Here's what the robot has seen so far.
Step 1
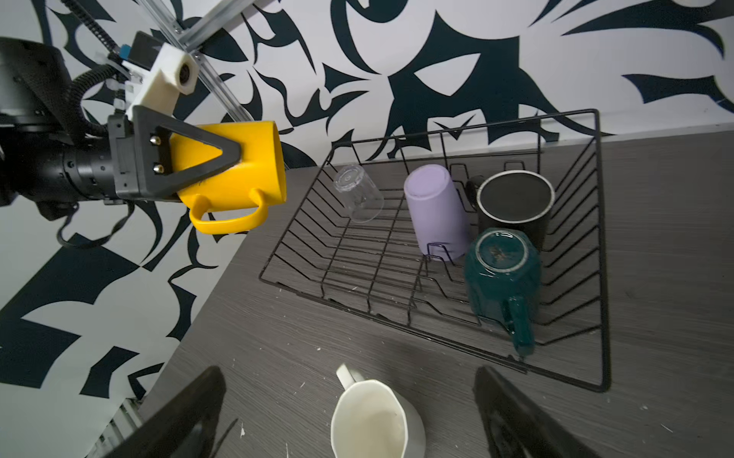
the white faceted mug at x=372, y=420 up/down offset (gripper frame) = down: 259mm
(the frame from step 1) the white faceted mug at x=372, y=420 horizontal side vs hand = right
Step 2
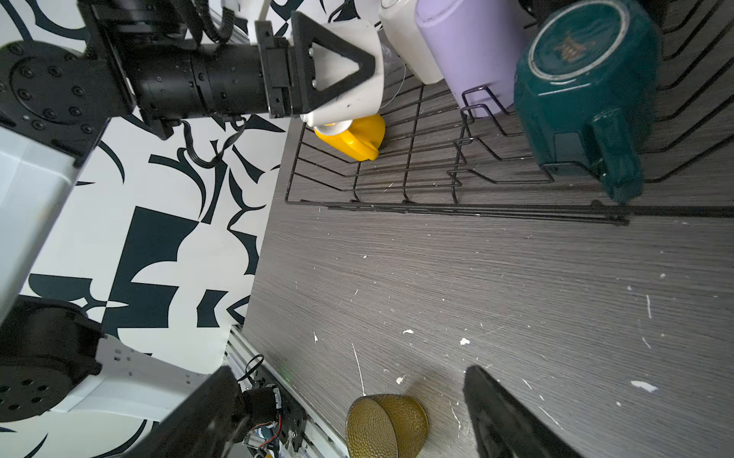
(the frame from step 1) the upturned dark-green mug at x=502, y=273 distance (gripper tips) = 215mm
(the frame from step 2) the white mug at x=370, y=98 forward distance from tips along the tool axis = 223mm
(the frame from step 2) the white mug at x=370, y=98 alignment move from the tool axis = right: 14mm, then up: 84mm
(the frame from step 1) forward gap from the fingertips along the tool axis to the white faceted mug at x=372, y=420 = 130mm
